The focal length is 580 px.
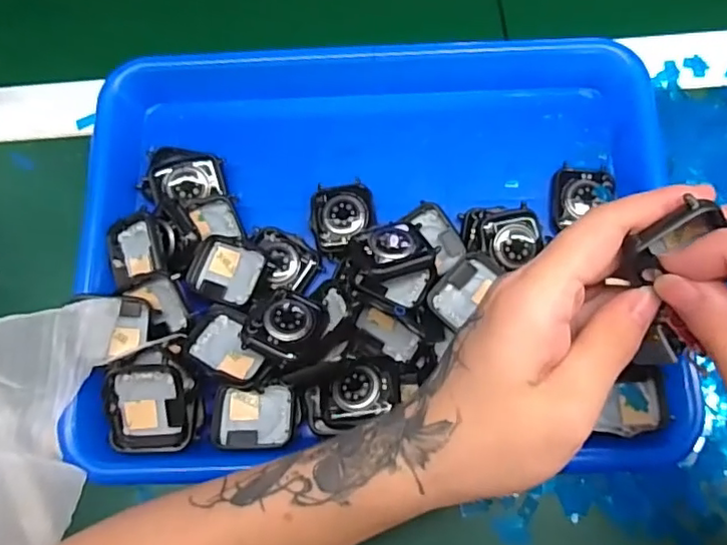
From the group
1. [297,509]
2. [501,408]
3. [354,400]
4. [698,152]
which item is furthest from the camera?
[698,152]

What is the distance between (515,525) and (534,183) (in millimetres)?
198

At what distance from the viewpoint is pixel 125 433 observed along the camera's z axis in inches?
12.16

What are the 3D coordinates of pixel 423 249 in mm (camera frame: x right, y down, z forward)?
(34, -13, 326)

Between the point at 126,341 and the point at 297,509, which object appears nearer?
the point at 297,509

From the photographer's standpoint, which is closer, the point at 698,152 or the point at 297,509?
the point at 297,509

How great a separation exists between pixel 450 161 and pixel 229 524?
0.243 m

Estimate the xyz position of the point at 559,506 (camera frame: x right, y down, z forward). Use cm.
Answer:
(10.6, 12.7, 31.2)

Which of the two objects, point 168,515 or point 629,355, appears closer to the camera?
point 629,355

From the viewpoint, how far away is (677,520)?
0.305 m

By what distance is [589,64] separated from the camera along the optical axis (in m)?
0.349

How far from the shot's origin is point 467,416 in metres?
0.205

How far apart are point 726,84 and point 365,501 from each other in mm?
346

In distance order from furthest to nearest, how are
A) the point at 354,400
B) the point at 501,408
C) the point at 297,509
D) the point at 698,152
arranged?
the point at 698,152 > the point at 354,400 > the point at 297,509 > the point at 501,408

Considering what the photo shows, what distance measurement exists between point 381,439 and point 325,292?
0.122 meters

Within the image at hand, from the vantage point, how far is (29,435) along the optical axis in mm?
330

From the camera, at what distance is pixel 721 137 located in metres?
0.360

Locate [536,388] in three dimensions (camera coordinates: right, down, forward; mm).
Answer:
(60, 40, 200)

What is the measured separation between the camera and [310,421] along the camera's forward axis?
0.312 metres

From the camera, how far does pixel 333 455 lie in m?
0.230

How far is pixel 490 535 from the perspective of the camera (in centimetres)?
30.8

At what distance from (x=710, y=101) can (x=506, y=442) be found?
29.3 cm

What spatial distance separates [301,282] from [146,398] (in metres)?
0.102
